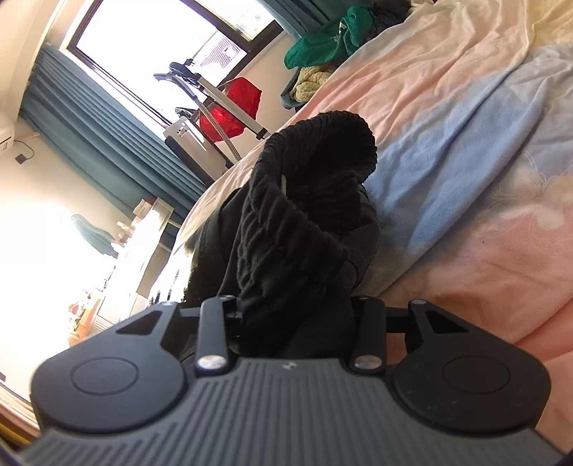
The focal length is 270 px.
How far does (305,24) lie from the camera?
4.232 ft

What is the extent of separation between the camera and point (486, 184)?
17.3cm

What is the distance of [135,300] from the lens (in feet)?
3.97

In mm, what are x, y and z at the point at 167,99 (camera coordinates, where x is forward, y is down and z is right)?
(1758, -957, -961)

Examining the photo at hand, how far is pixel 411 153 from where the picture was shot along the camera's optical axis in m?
0.27

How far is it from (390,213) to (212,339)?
0.703 ft

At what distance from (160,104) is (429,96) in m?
2.05

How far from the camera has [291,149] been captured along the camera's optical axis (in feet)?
0.42

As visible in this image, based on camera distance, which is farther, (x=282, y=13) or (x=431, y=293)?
(x=282, y=13)

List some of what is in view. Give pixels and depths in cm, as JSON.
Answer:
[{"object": "treadmill", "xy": [211, 93], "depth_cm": 108.0}]

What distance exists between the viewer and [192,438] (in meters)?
0.03

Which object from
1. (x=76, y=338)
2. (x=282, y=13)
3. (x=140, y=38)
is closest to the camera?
(x=76, y=338)

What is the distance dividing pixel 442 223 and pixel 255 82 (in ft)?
5.73

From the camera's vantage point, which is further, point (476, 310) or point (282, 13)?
point (282, 13)

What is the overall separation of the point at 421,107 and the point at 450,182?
0.16 m

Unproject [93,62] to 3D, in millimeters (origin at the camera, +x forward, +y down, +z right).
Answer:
(1441, -1325, -1637)

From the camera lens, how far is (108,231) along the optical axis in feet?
5.59

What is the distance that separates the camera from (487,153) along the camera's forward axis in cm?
18.5
